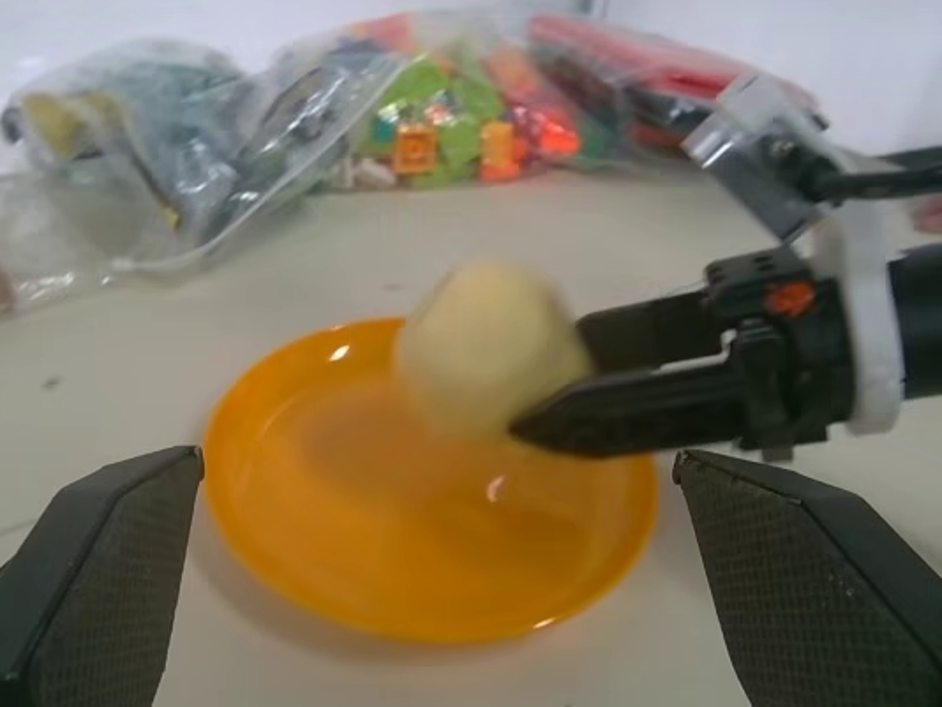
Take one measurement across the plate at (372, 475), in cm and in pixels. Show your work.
Actual size ≈ 18.3 cm
Edge pixels: (224, 393), (595, 600)
Size in the image = √((595 - 224)² + (600 - 393)²) = 425 px
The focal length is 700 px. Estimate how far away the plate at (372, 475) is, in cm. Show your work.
Distance = focal length × actual size / size in the image = 700 × 18.3 / 425 = 30.1 cm
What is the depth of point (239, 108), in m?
0.46
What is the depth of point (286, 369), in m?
0.35
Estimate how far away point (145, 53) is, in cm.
51.1
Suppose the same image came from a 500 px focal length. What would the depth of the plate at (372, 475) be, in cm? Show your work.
Distance = focal length × actual size / size in the image = 500 × 18.3 / 425 = 21.5 cm
